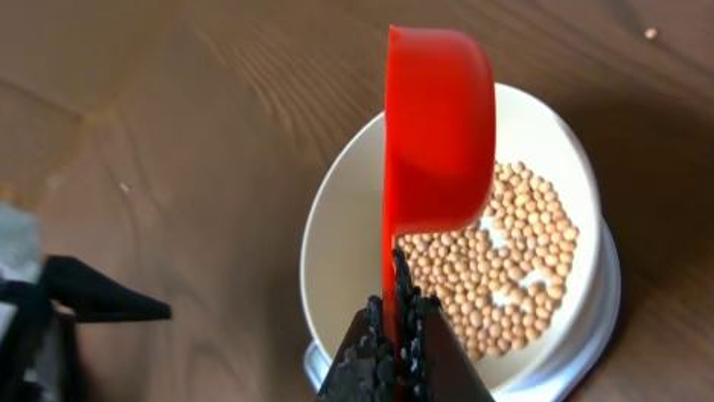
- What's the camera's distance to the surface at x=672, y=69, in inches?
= 11.6
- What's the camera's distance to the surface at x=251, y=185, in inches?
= 21.0
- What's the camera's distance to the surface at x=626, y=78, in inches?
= 12.2
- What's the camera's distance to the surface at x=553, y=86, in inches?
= 13.5
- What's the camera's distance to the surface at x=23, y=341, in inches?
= 12.6
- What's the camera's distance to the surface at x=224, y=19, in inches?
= 28.5
